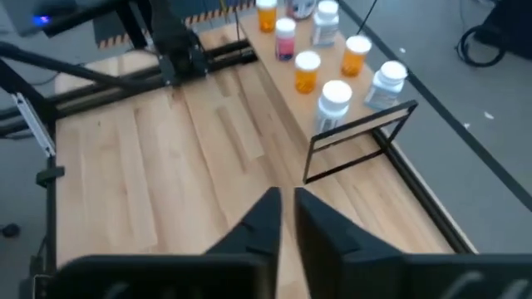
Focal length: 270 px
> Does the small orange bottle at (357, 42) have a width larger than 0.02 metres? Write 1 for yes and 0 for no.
1
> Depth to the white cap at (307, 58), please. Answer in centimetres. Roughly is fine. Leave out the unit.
48
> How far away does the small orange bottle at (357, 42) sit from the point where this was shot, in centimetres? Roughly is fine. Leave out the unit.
50
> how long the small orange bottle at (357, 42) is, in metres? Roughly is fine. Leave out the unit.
0.08
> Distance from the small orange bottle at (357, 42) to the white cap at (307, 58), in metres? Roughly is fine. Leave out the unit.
0.10
